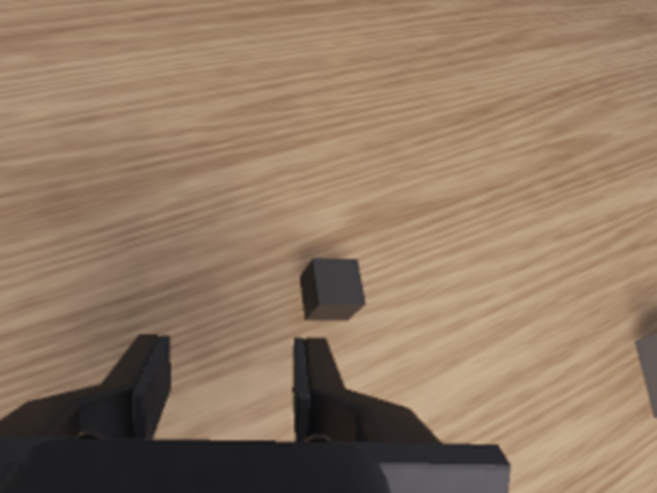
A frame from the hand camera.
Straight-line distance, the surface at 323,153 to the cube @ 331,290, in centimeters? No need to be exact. 9
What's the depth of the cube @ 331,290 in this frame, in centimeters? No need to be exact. 23
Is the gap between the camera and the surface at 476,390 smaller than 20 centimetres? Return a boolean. false
